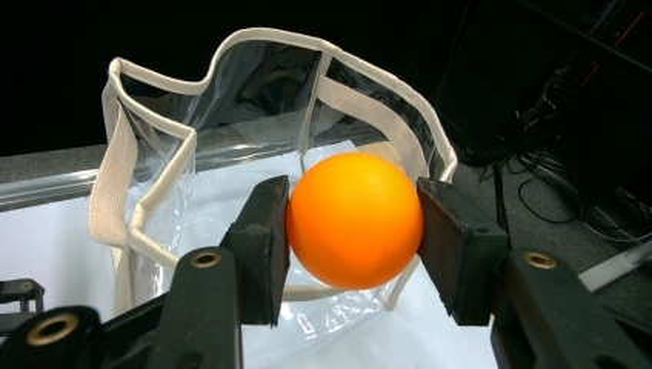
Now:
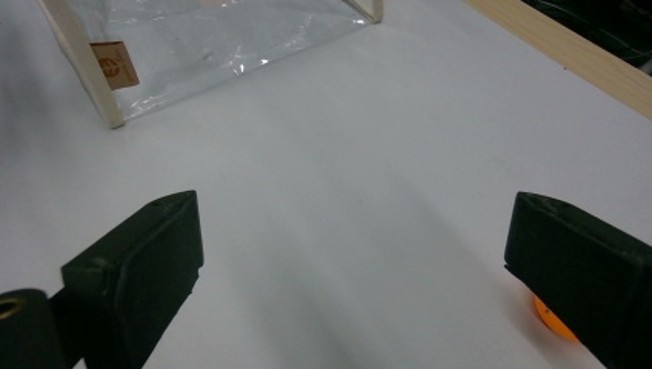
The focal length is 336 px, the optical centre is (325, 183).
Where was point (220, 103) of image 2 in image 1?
out of view
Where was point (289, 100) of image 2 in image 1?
out of view
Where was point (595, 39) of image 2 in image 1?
[587, 214]
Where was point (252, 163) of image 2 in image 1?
out of view
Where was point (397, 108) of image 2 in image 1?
out of view
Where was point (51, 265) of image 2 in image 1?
out of view
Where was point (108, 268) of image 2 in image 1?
on the gripper
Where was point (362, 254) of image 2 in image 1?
out of view
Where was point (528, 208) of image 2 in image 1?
on the gripper
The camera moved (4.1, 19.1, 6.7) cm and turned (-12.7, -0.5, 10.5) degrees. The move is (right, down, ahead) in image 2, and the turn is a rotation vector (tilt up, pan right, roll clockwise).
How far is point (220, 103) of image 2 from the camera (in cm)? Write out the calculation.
Same point in image 1: out of view, so can't triangulate
Estimated depth ≈ 25.2 cm
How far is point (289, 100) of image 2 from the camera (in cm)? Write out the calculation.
Same point in image 1: out of view, so can't triangulate
Estimated depth ≈ 25.7 cm
